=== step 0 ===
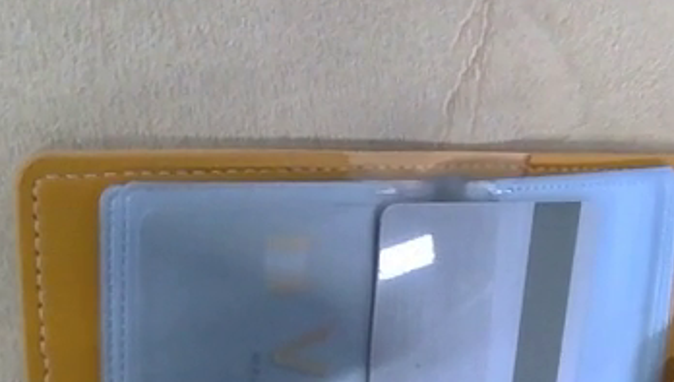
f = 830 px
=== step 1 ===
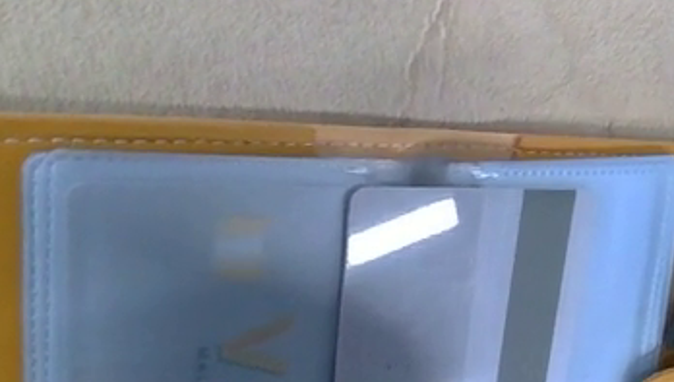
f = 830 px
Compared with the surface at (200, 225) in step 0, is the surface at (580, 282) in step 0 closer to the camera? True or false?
false
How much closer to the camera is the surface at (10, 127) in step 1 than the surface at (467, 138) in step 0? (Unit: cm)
4.7 cm
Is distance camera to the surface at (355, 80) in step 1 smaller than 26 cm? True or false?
true
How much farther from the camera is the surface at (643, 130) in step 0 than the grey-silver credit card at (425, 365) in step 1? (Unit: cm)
3.8 cm
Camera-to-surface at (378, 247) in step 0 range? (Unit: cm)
about 16.8 cm
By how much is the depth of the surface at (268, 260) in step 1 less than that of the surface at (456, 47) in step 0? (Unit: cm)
2.8 cm
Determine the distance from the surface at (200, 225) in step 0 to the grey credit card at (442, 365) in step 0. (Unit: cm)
about 6.1 cm
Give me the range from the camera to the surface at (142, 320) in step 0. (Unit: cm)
about 15.4 cm
